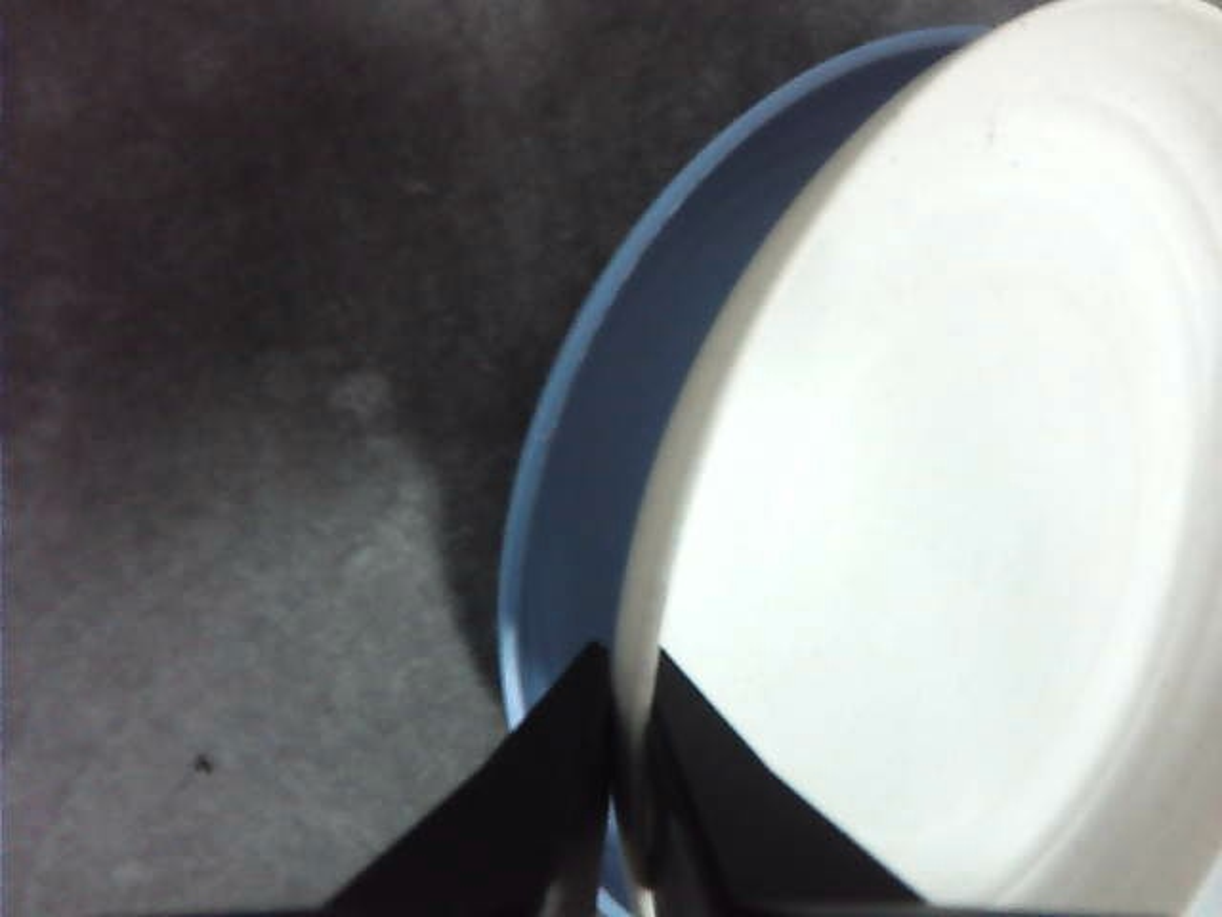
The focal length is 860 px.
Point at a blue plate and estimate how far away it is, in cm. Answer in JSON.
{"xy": [594, 423], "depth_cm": 14.9}
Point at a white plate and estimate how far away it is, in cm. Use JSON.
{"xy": [955, 497], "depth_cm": 15.3}
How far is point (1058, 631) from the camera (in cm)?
19.0
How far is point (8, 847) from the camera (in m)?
0.141
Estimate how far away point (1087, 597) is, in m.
0.194
